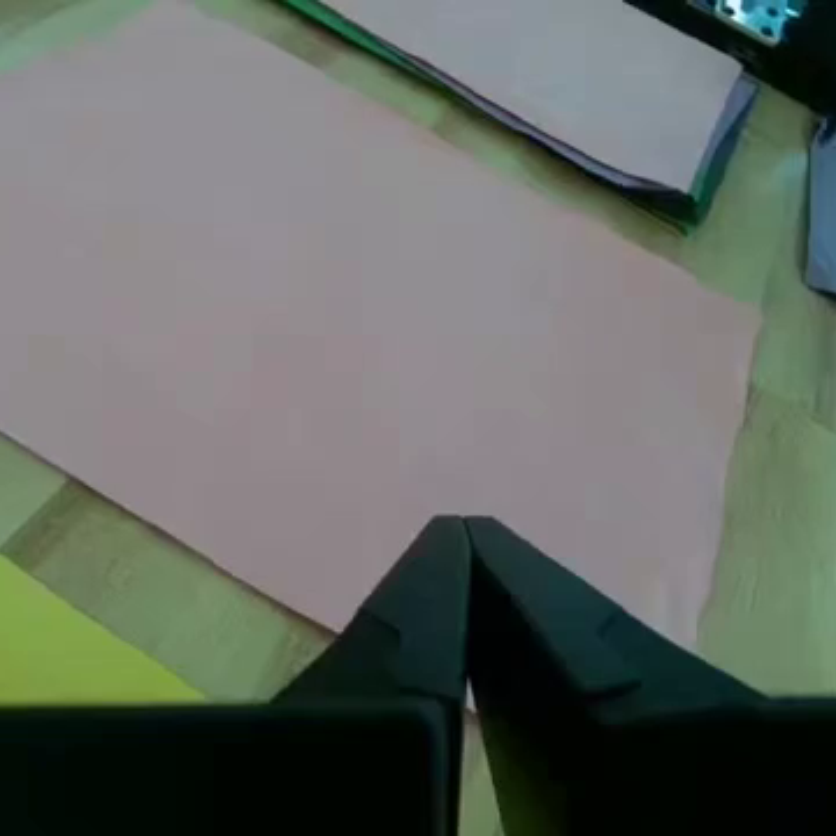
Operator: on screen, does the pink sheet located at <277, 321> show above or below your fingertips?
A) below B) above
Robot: B) above
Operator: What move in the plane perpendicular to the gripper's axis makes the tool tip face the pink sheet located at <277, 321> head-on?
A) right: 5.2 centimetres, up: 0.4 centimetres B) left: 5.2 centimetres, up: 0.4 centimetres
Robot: B) left: 5.2 centimetres, up: 0.4 centimetres
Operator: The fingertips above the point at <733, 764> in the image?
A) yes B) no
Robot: A) yes
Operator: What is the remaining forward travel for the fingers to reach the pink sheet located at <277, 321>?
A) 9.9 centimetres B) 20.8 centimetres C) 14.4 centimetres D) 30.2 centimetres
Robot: C) 14.4 centimetres
